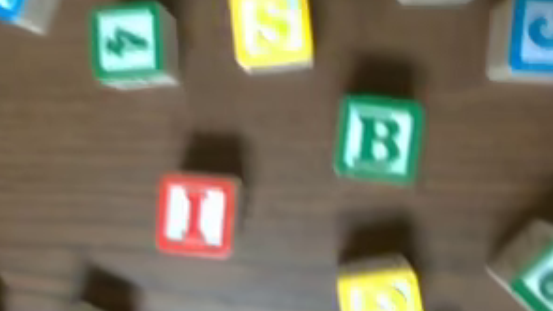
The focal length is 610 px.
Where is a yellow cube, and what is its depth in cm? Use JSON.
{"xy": [269, 4], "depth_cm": 23.8}
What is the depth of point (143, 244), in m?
0.282
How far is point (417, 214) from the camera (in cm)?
26.0
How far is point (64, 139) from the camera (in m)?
0.287
